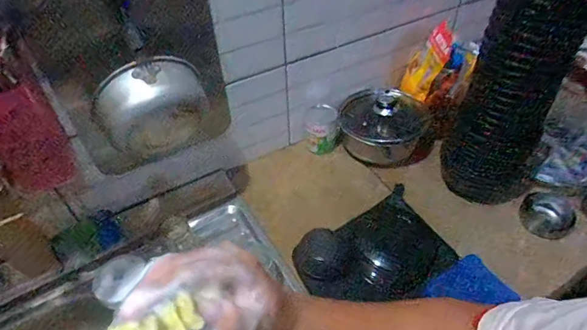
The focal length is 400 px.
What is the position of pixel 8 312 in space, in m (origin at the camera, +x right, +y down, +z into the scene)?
(-0.528, 0.273, 0.739)

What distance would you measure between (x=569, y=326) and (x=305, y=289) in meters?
0.51

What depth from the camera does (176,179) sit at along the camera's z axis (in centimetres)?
91.1

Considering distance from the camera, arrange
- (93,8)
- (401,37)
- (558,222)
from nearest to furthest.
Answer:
(93,8) < (558,222) < (401,37)

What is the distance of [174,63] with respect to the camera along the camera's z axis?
643 millimetres

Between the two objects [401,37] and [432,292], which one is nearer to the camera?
[432,292]

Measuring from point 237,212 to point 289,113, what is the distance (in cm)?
27.7

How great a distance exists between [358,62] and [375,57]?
4.5 cm

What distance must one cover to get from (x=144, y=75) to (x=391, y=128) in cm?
57.5

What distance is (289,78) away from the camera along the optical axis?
903 mm

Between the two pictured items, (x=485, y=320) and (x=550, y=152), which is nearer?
(x=485, y=320)

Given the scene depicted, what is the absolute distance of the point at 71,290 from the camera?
76.8 centimetres

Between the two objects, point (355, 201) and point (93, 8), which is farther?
point (355, 201)

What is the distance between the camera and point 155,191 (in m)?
0.90

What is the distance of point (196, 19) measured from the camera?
710mm

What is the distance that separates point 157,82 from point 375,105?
1.624ft

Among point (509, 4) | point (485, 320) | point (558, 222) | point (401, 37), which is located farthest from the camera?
point (401, 37)

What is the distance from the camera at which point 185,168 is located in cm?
91.8

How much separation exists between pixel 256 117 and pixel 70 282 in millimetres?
504

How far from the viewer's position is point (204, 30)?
725 mm

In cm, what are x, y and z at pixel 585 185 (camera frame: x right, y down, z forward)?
(61.5, 4.3, 84.1)

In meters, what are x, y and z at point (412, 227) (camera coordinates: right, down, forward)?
(0.244, 0.129, 0.819)

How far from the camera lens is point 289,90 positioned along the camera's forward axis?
92.5 cm
